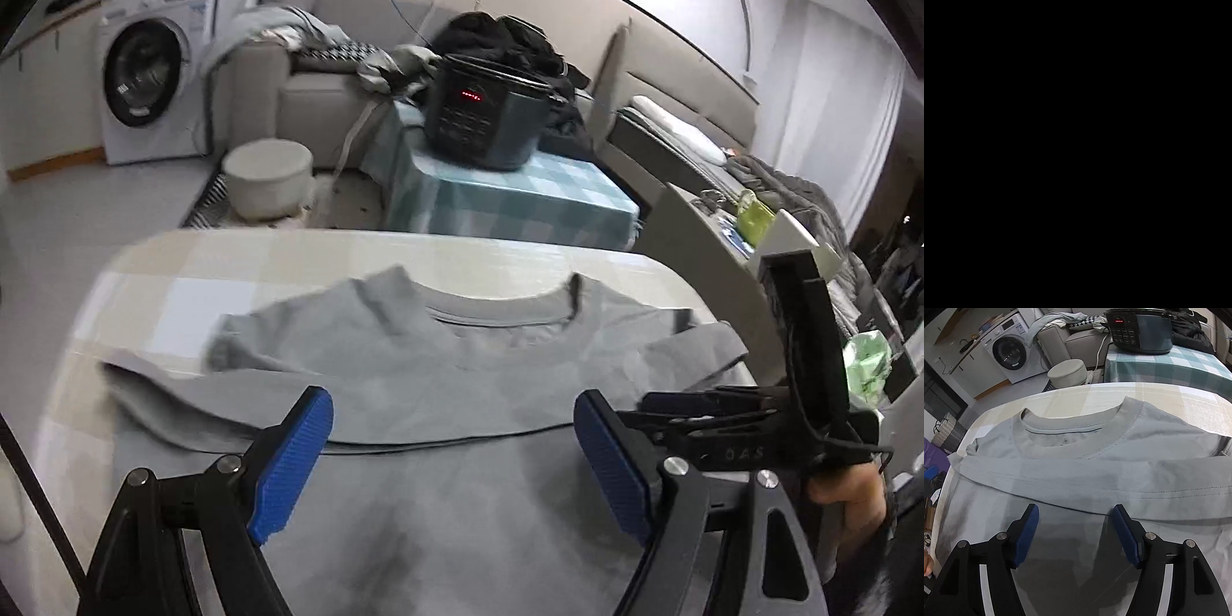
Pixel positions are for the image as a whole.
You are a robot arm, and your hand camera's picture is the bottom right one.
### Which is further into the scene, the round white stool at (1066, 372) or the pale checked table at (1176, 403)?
round white stool

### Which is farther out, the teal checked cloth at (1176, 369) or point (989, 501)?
teal checked cloth at (1176, 369)

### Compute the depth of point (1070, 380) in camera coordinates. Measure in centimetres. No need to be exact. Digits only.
98

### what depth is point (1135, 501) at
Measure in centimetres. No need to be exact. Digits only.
12

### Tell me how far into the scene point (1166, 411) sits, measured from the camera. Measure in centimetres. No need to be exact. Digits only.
16

